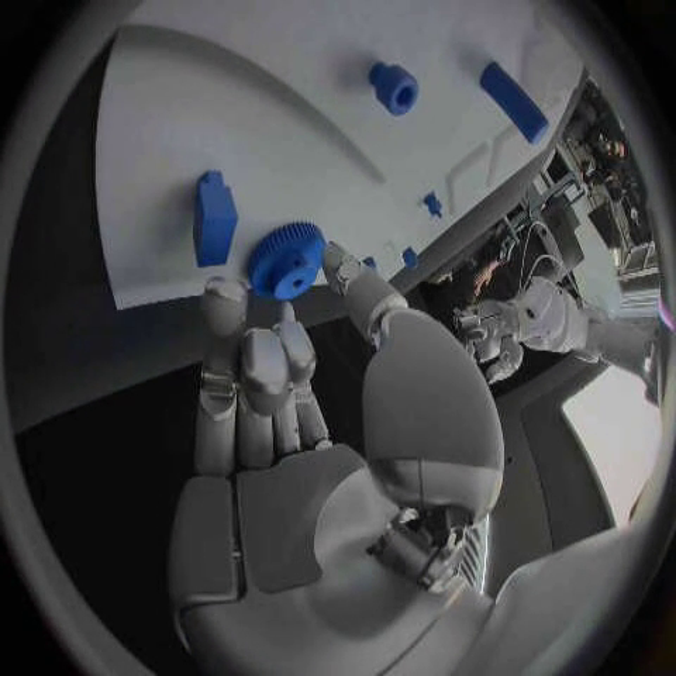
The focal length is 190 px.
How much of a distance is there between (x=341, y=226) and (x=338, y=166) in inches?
2.02

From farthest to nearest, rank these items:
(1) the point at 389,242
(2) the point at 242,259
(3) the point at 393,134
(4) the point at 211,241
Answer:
1. (1) the point at 389,242
2. (2) the point at 242,259
3. (3) the point at 393,134
4. (4) the point at 211,241

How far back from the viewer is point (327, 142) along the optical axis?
0.237 feet

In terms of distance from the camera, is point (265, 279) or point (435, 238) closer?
point (265, 279)

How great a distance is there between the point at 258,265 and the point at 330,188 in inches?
2.24

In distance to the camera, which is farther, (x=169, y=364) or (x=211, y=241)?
(x=169, y=364)

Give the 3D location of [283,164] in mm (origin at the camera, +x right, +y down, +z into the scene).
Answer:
(-23, -64, 72)

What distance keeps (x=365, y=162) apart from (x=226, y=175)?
0.077 meters

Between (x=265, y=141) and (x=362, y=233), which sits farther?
(x=362, y=233)

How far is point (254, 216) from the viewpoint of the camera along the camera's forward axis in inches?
3.49

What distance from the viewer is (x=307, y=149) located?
0.071 meters

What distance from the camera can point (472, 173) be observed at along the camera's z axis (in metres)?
0.135

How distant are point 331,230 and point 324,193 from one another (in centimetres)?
3.7

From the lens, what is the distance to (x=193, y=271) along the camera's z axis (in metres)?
0.092

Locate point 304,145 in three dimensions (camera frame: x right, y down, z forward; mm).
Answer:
(-13, -69, 69)

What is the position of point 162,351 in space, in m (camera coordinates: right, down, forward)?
(-0.160, 0.011, 0.135)

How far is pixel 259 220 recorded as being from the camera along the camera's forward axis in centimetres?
9.3

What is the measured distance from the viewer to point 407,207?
0.161 metres

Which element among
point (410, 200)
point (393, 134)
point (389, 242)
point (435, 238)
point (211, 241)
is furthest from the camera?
point (435, 238)

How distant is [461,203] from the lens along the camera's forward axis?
0.190 metres

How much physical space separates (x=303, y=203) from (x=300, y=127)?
0.041 m

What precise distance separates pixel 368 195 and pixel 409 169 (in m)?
0.036

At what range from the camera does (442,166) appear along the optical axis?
123mm
